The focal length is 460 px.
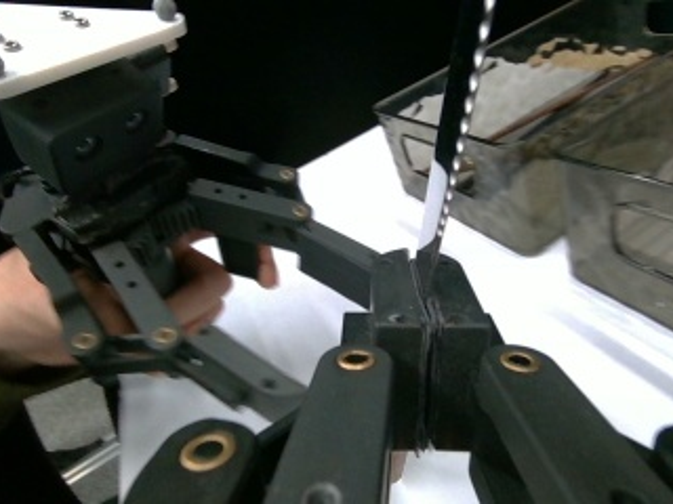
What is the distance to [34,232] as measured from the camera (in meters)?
0.166

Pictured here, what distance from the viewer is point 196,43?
64.8 centimetres

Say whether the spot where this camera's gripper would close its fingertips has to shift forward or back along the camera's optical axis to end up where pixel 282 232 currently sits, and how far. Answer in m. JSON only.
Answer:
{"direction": "forward", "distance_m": 0.068}

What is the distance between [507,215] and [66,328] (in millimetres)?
221

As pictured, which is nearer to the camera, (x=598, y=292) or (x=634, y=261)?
(x=634, y=261)

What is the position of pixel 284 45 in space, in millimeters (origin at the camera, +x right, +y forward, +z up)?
(-76, 693, 312)

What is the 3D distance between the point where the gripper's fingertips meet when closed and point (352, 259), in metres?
0.051

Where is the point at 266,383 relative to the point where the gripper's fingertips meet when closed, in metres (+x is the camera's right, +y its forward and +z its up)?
(-0.036, 0.021, -0.031)

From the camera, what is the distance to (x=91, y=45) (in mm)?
148

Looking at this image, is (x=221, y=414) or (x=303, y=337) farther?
(x=303, y=337)

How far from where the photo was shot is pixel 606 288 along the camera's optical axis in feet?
0.723

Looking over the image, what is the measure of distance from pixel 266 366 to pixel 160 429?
18.1cm

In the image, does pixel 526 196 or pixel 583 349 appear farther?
pixel 526 196

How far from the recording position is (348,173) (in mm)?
464

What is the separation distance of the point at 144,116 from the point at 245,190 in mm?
45

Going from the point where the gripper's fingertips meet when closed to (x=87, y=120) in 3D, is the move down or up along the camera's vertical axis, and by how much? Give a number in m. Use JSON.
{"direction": "up", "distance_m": 0.050}

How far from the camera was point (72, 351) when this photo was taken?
139 millimetres

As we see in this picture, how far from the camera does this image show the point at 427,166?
12.66 inches

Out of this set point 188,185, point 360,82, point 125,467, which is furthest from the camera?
point 360,82

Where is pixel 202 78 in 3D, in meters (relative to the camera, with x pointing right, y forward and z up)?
(-0.191, 0.669, 0.250)

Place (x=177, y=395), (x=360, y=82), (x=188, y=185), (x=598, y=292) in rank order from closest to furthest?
(x=188, y=185) < (x=598, y=292) < (x=177, y=395) < (x=360, y=82)

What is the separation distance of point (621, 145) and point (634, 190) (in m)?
0.066

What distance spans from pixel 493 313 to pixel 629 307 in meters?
0.066

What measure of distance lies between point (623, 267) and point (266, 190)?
6.50 inches

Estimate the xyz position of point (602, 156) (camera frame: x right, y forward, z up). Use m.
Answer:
(0.134, 0.222, 0.048)

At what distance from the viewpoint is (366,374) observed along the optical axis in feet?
0.215

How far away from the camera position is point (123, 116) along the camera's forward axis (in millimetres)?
168
